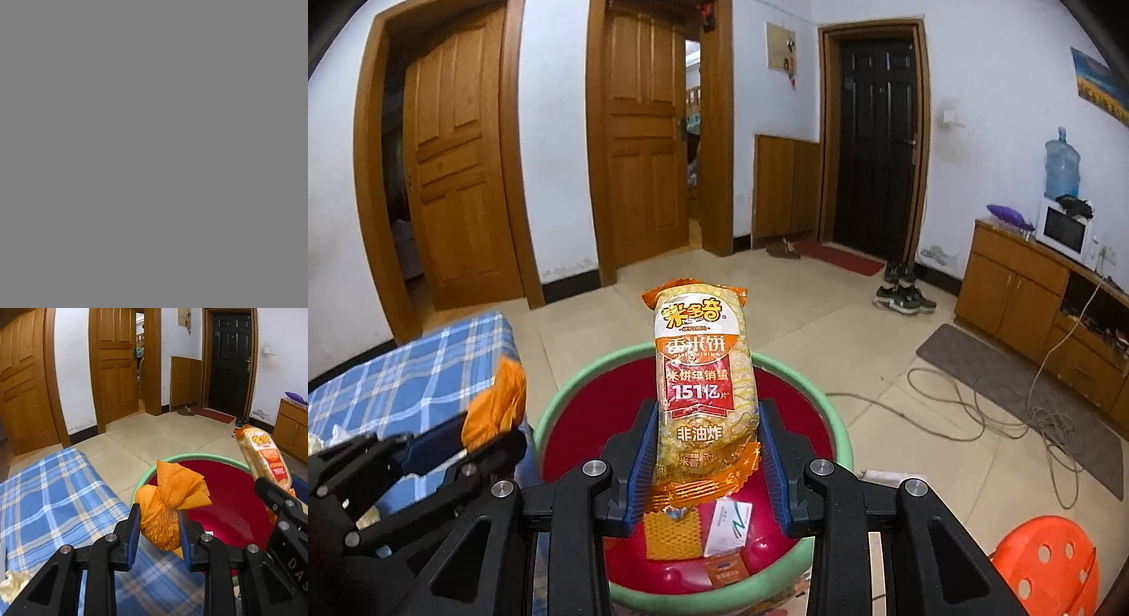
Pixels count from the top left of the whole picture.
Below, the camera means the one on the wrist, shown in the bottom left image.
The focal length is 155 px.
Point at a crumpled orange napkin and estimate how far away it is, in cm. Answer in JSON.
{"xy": [169, 503], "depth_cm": 10.4}
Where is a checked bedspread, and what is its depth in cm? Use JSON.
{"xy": [37, 493], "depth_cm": 19.7}
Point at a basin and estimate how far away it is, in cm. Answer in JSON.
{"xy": [142, 479], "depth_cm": 24.7}
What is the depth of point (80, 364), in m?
1.10
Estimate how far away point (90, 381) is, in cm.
128.2
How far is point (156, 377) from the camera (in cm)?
182.6
